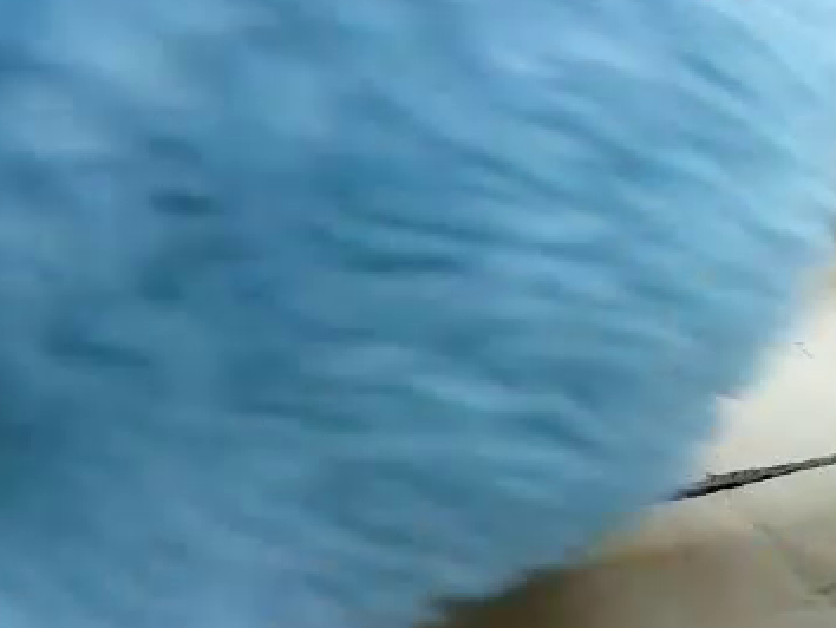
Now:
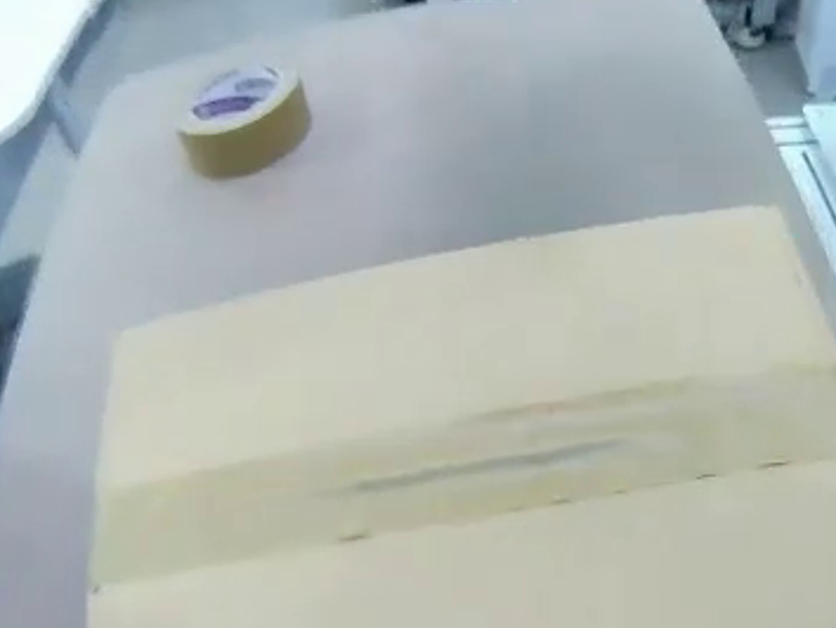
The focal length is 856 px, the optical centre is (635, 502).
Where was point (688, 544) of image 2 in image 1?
out of view
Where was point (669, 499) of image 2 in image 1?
out of view
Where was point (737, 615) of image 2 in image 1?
out of view
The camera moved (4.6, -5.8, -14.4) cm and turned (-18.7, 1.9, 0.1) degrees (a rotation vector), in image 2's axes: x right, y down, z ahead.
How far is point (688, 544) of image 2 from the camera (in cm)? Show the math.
In image 1: out of view, so can't triangulate
Depth by eye ≈ 34.0 cm
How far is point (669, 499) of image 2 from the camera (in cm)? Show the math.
In image 1: out of view, so can't triangulate
Depth by eye ≈ 34.8 cm
